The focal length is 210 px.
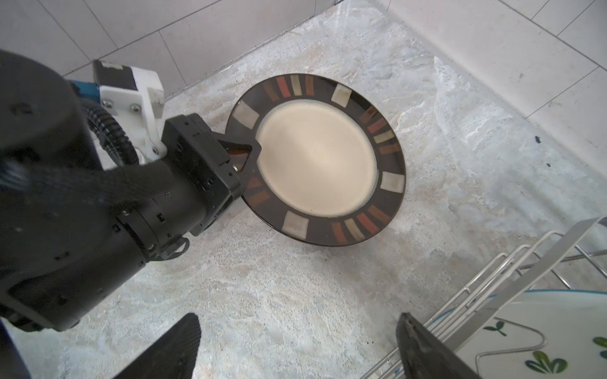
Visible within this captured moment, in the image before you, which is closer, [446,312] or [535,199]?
[446,312]

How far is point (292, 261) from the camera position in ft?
0.83

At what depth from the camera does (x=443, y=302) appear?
24.2 centimetres

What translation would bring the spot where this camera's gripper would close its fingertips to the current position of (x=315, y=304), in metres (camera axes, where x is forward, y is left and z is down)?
(0.144, -0.024, 0.057)

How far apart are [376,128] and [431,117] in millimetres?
103

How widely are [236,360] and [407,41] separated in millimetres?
505

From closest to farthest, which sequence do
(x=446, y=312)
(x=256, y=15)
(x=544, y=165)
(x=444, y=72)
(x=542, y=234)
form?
(x=446, y=312) → (x=542, y=234) → (x=544, y=165) → (x=444, y=72) → (x=256, y=15)

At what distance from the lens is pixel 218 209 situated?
153 mm

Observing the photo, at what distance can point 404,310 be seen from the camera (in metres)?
0.24

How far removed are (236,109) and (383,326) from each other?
0.29m

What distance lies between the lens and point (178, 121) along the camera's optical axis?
0.14 meters

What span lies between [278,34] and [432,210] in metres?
0.40

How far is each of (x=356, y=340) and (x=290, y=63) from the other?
38.2 cm

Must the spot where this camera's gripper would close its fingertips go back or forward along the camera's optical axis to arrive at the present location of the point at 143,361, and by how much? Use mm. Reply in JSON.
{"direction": "back", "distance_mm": 29}

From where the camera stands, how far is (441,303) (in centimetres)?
24.2

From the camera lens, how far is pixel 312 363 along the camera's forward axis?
0.22m

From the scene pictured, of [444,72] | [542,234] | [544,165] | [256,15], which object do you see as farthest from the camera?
[256,15]

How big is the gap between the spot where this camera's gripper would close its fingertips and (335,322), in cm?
16.3

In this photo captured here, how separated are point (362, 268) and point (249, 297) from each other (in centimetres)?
13.4

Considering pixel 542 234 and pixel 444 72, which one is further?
pixel 444 72

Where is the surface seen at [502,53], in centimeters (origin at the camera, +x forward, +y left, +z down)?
(31.6, -31.0, -20.4)

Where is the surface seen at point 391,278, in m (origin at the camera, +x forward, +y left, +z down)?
(0.249, -0.115, 0.084)

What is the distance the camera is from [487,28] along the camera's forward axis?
12.36 inches

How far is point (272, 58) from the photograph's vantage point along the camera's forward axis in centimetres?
35.9

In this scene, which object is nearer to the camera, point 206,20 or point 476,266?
point 476,266

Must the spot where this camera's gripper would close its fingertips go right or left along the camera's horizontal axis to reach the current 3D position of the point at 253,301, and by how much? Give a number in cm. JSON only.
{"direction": "left", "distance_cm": 4.6}

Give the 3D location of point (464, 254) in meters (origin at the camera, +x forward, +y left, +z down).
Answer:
(0.259, -0.208, 0.060)
